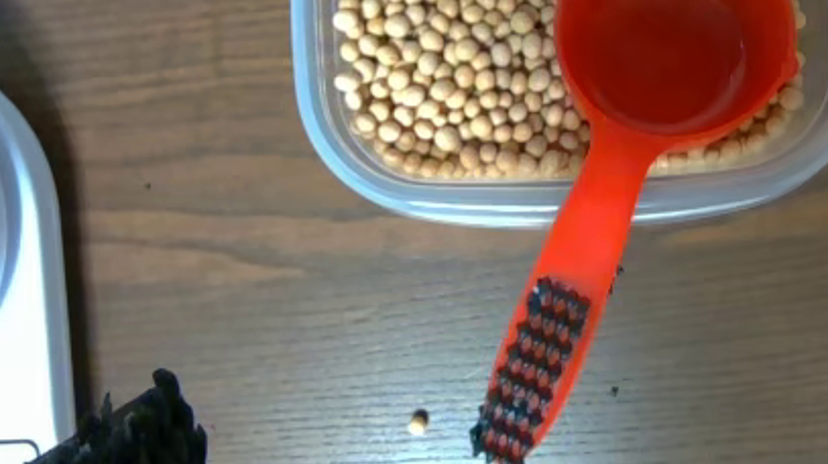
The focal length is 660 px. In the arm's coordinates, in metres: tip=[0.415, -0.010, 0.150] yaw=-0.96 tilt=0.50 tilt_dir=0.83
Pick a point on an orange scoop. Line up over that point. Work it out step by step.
Orange scoop: at (674, 27)
Where the gripper would land: (536, 332)
Gap right in the image ≈ 0.037 m
Gap up in the image ≈ 0.085 m
Image right, in the arm's axes = (cos(yaw), sin(yaw)) = (cos(-0.96), sin(-0.96)) = (0.574, -0.819)
Image up, in the arm's axes = (-sin(yaw), cos(yaw)) = (0.819, 0.574)
Move = gap right · image right + gap up · image up = 0.037 · (0.574, -0.819) + 0.085 · (0.819, 0.574) = (0.091, 0.018) m
Goal = tip + move = (0.415, -0.010) + (0.091, 0.018) = (0.506, 0.008) m
Distance to move = √(0.091² + 0.018²) = 0.093 m
Already lined up (within 0.02 m)? 0.093 ≥ 0.02, so no
